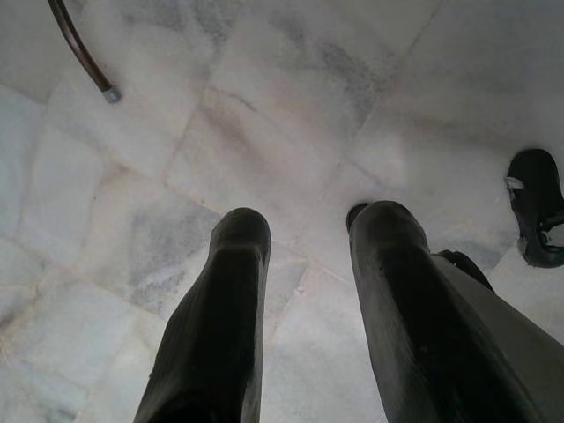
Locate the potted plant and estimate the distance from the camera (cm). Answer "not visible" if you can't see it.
not visible
Where in the image can you see the marble floor? Answer "not visible" if you can't see it.
(220, 122)
